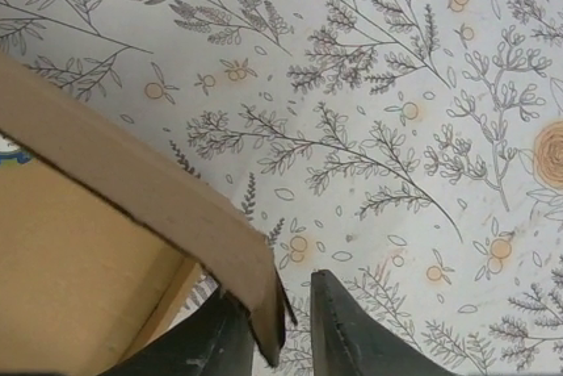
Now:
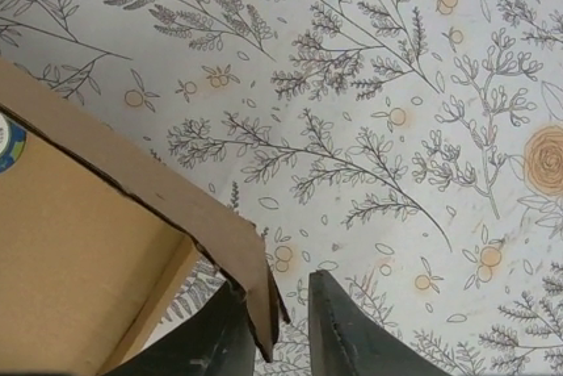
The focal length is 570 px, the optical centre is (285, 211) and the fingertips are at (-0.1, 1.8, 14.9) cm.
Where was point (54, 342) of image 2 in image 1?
[79, 328]
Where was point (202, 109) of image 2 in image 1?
[220, 102]
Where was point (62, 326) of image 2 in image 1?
[86, 313]
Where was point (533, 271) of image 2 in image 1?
[542, 263]
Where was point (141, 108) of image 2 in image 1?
[160, 100]
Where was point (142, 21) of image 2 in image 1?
[163, 16]
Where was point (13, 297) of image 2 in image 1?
[38, 285]
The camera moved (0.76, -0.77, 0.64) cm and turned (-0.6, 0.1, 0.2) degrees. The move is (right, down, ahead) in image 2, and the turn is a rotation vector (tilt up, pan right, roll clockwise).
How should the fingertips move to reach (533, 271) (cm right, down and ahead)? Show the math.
Match in image 1: (542, 263)
Lens distortion: small
Corrected for the turn = (542, 263) rotated by (0.6, -0.1, -0.2) degrees = (541, 256)
Disparity in y = 256 - 271 = -15 px
Pixels from centre = 256 - 211 = 45 px
Depth = (focal length * move down - pixels from centre * move ahead) / disparity = (570 * (-0.77) - 45 * 0.64) / (-15) = (-438.9 - 28.8) / (-15) = -467.7 / (-15) = 31.2 cm
Right of the camera = (x - centre x) * depth / focal length = (533 - 285) * 31.2 / 570 = 13.6 cm
Down from the camera = (y - centre y) * depth / focal length = (271 - 211) * 31.2 / 570 = 3.3 cm
From the fingertips = (right, down, depth) - fingertips = (13.6, 3.3, 31.2) - (-0.1, 1.8, 14.9) = (13.7, 1.5, 16.3) cm
Between the fingers? no
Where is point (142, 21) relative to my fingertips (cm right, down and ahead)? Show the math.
Match in image 1: (163, 16)
Lens distortion: small
Corrected for the turn = (163, 16) rotated by (0.6, -0.1, -0.2) degrees = (161, 10)
Disparity in x = 161 - 142 = 19 px
Pixels from centre = 161 - 285 = -124 px
Depth = (focal length * move right - pixels from centre * move ahead) / disparity = (570 * 0.76 - (-124) * 0.64) / 19 = (433.2 - (-79.36)) / 19 = 512.56 / 19 = 27.0 cm
Right of the camera = (x - centre x) * depth / focal length = (142 - 285) * 27.0 / 570 = -6.8 cm
Down from the camera = (y - centre y) * depth / focal length = (21 - 211) * 27.0 / 570 = -9.0 cm
From the fingertips = (right, down, depth) - fingertips = (-6.8, -9.0, 27.0) - (-0.1, 1.8, 14.9) = (-6.7, -10.8, 12.1) cm
Between the fingers? no
